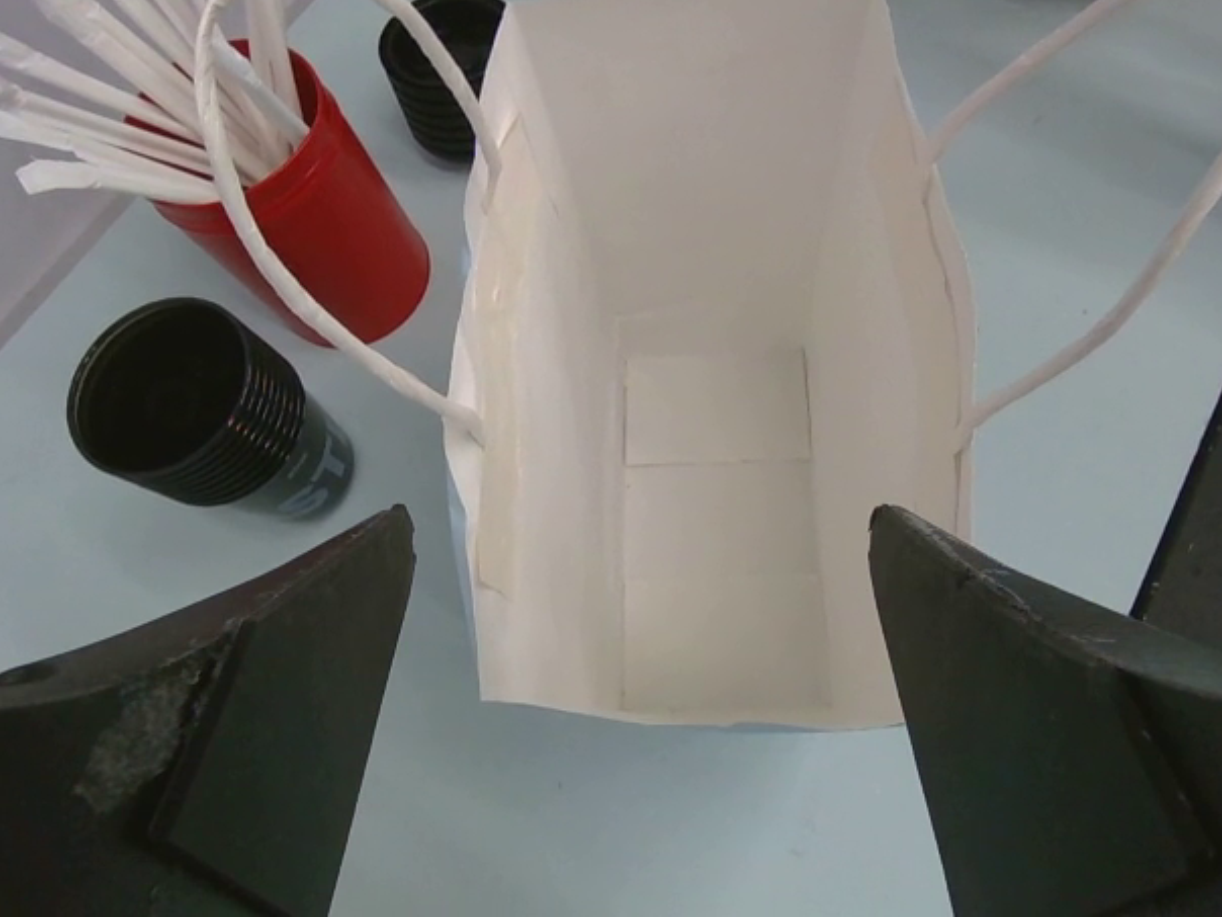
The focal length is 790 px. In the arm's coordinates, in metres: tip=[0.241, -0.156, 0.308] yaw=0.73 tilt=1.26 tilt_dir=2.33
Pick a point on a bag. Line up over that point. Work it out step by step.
Bag: at (680, 189)
Going straight down, the gripper lands at: (703, 670)
Error right in the picture ~ 0.004 m
Error up in the picture ~ 0.182 m
Picture right, in the arm's axes = (cos(yaw), sin(yaw)) = (cos(0.73), sin(0.73)) = (0.745, 0.667)
Picture up, in the arm's axes = (-sin(yaw), cos(yaw)) = (-0.667, 0.745)
Move = error right * picture right + error up * picture up = 0.004 * (0.745, 0.667) + 0.182 * (-0.667, 0.745) = (-0.118, 0.138) m
Target = tip + move = (0.241, -0.156) + (-0.118, 0.138) = (0.123, -0.018) m
Length of the move = sqrt((-0.118)**2 + 0.138**2) = 0.182 m
Lined up before moving (within 0.02 m)? 0.182 >= 0.02, so no
